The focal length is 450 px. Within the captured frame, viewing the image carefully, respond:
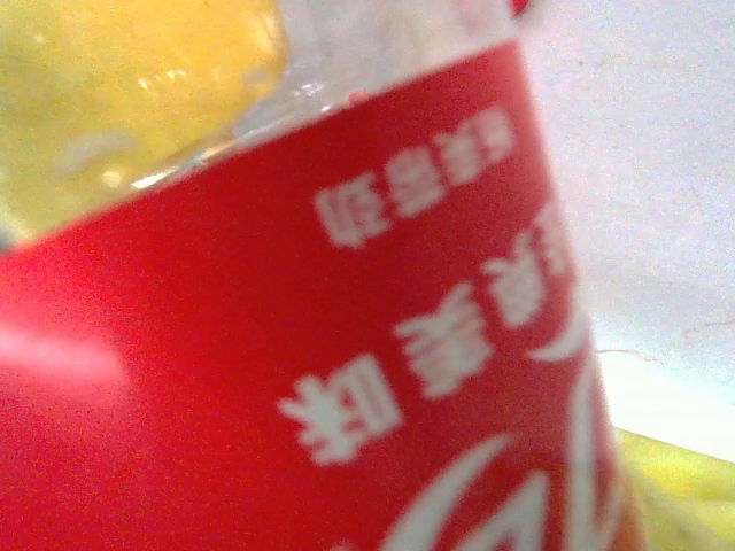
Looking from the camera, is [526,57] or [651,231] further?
[526,57]

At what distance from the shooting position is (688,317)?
0.18 m

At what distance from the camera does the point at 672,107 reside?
0.18 m

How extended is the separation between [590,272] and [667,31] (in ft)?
0.34

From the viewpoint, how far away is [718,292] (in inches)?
6.85

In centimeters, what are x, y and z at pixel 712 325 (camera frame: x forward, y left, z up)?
(17.4, -13.6, -1.9)

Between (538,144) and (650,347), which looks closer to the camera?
(650,347)

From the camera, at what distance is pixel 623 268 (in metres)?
0.19

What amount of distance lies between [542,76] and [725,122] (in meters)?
0.08

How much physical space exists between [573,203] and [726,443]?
0.11m

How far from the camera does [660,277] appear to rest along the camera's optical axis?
0.603ft

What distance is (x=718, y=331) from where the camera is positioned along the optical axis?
173 millimetres

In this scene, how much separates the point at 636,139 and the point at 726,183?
0.122 ft

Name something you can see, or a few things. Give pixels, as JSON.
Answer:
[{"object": "red-labelled bottle", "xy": [345, 379]}]

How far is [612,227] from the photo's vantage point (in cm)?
19.4

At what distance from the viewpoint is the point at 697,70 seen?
0.18 m

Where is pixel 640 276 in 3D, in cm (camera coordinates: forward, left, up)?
(18.8, -11.5, 0.0)
